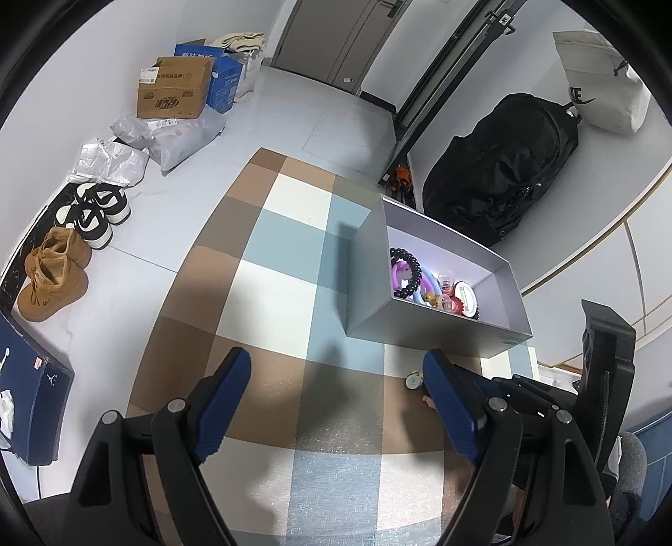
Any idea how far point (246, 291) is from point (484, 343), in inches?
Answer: 8.2 in
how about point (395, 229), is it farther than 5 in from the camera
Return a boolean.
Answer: true
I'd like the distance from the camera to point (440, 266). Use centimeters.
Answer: Maybe 26.7 cm.
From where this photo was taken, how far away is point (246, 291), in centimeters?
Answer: Around 18.0 cm.
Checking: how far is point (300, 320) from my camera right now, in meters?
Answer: Its depth is about 0.187 m.
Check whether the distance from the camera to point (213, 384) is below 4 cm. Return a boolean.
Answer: false
